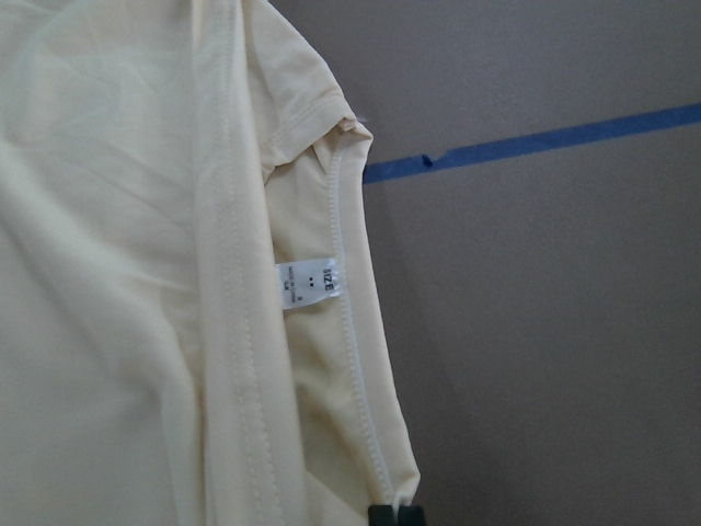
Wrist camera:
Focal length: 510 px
Input: Depth comparison between the surface at <537, 98> and the surface at <244, 354>: which is farther? Reply in plain English.
Output: The surface at <537, 98> is farther.
Input: Depth comparison between the surface at <294, 52> and the surface at <581, 384>: which is farther? Reply in plain English.
Output: The surface at <294, 52> is farther.
Input: Depth comparison between the surface at <681, 38> and the surface at <118, 330>: which is farther? Reply in plain English.
Output: The surface at <681, 38> is farther.
